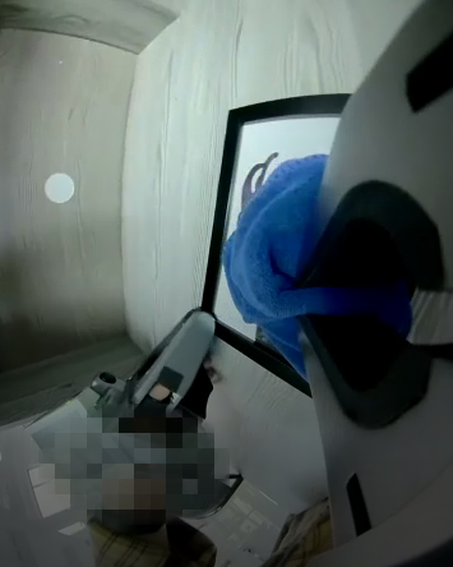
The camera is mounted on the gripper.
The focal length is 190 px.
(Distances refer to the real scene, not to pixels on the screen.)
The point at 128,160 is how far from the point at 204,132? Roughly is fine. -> About 19 centimetres
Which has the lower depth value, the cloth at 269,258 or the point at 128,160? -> The cloth at 269,258
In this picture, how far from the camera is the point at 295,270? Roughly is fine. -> About 11 centimetres
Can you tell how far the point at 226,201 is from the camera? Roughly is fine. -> About 16 centimetres
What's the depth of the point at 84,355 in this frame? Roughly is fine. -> About 30 centimetres
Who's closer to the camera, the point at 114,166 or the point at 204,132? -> The point at 204,132
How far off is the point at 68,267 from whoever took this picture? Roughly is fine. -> About 27 centimetres
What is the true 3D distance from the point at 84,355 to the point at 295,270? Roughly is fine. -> About 40 centimetres
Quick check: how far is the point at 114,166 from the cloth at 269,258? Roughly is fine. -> About 35 centimetres
